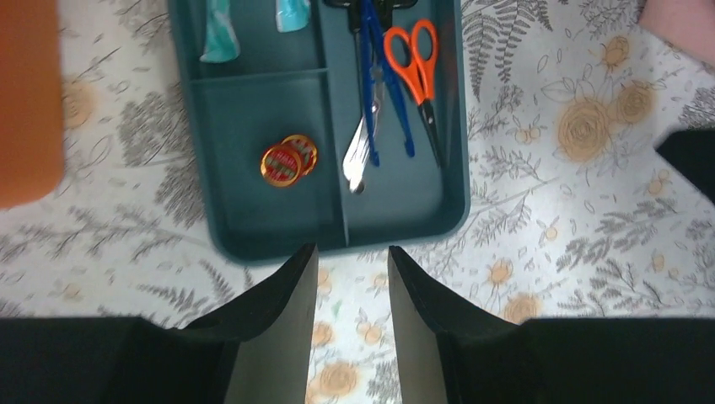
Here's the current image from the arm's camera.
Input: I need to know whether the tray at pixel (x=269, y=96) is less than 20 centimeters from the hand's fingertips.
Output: yes
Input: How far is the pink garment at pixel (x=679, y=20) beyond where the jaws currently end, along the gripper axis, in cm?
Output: roughly 17.3 centimeters
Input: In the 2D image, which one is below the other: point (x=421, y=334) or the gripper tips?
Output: point (x=421, y=334)
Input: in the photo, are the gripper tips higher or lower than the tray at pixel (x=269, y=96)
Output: lower
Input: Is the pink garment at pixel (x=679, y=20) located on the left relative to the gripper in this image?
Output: no
